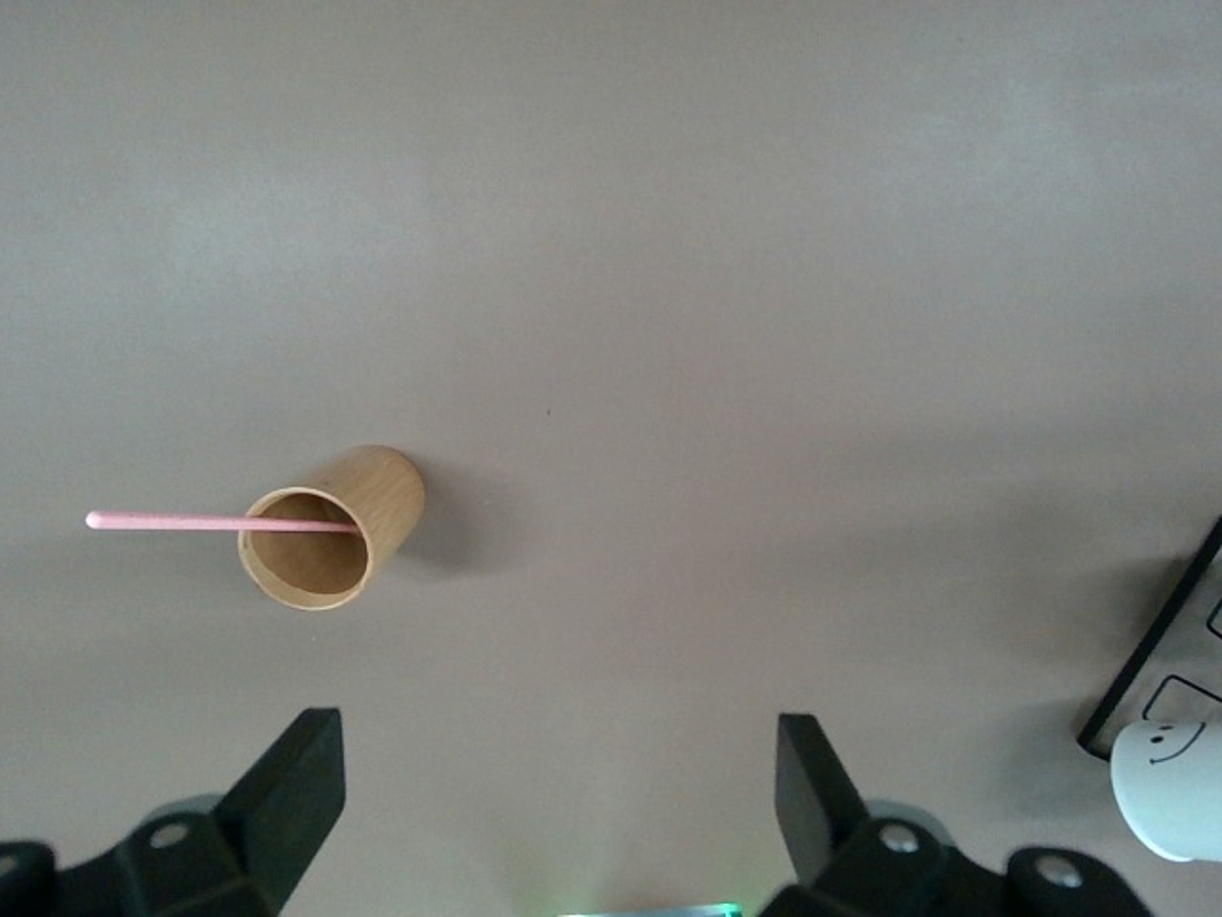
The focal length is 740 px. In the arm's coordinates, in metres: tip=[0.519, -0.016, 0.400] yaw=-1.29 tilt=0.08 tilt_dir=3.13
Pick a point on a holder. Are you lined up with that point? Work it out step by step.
Holder: pixel (329, 530)
Where the gripper would land: (607, 440)
Offset right in the picture ≈ -0.195 m
Offset up in the picture ≈ -0.054 m
Picture right, in the arm's axes = (cos(yaw), sin(yaw)) = (cos(-1.29), sin(-1.29)) = (0.277, -0.961)
Picture up, in the arm's axes = (-sin(yaw), cos(yaw)) = (0.961, 0.277)
Move = offset right × picture right + offset up × picture up = -0.195 × (0.277, -0.961) + (-0.054) × (0.961, 0.277) = (-0.106, 0.172) m
Target = tip + move = (0.519, -0.016) + (-0.106, 0.172) = (0.413, 0.156) m
Distance to move = √((-0.106)² + 0.172²) = 0.202 m
Lined up (within 0.02 m)? 0.202 ≥ 0.02, so no
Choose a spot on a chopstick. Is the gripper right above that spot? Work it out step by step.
Chopstick: pixel (193, 520)
Where the gripper would land: (607, 440)
Offset right in the picture ≈ -0.220 m
Offset up in the picture ≈ -0.015 m
Picture right, in the arm's axes = (cos(yaw), sin(yaw)) = (cos(-1.29), sin(-1.29)) = (0.277, -0.961)
Picture up, in the arm's axes = (-sin(yaw), cos(yaw)) = (0.961, 0.277)
Move = offset right × picture right + offset up × picture up = -0.220 × (0.277, -0.961) + (-0.015) × (0.961, 0.277) = (-0.075, 0.207) m
Target = tip + move = (0.519, -0.016) + (-0.075, 0.207) = (0.444, 0.191) m
Distance to move = √((-0.075)² + 0.207²) = 0.220 m
Lined up (within 0.02 m)? 0.220 ≥ 0.02, so no
